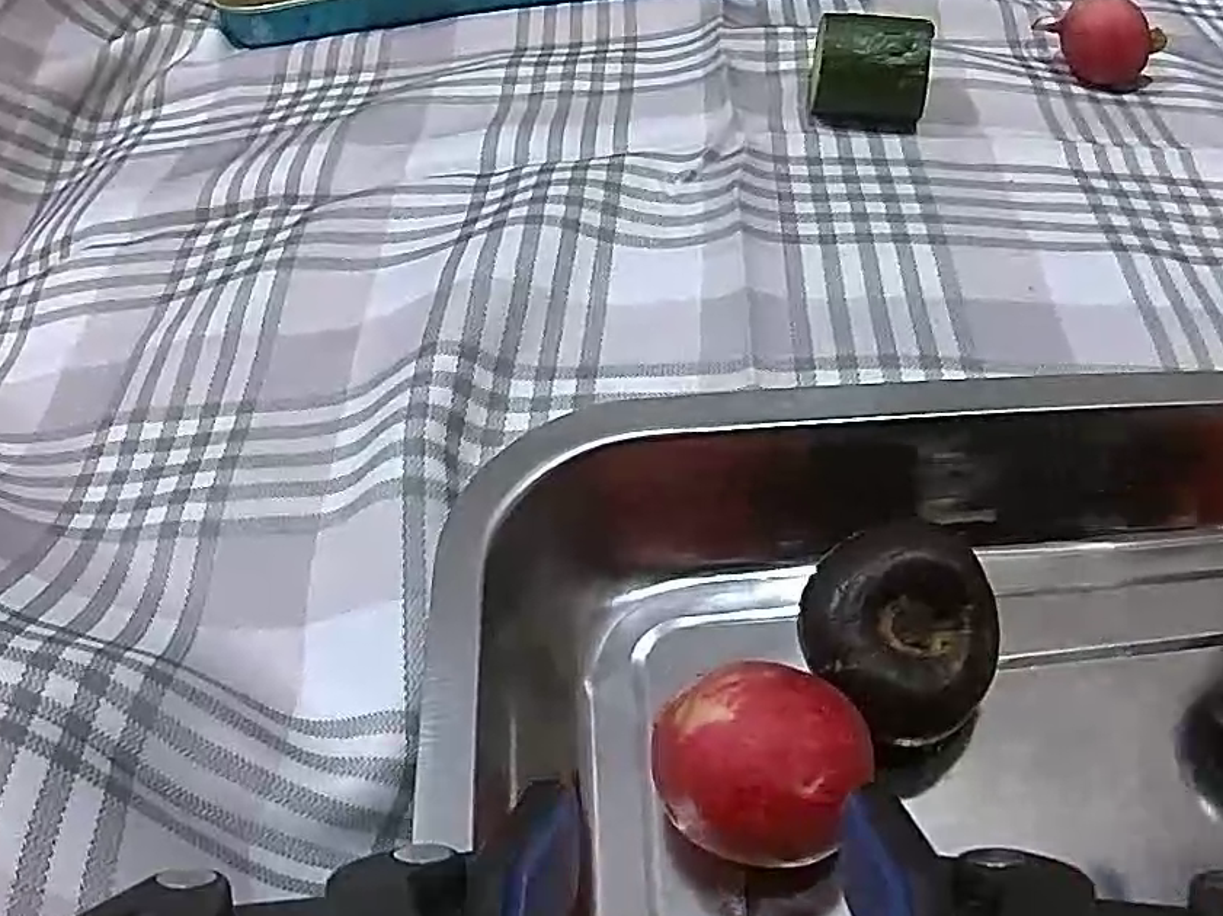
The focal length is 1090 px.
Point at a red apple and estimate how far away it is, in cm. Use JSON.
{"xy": [759, 765], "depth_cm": 18.6}
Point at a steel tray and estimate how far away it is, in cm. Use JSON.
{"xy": [477, 537], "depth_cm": 22.4}
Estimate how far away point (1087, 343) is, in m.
0.27
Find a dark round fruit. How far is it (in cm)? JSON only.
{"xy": [900, 644], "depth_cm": 21.4}
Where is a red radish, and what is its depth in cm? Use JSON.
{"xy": [1103, 42], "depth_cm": 34.7}
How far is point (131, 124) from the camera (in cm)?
37.0
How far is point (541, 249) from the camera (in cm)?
29.4
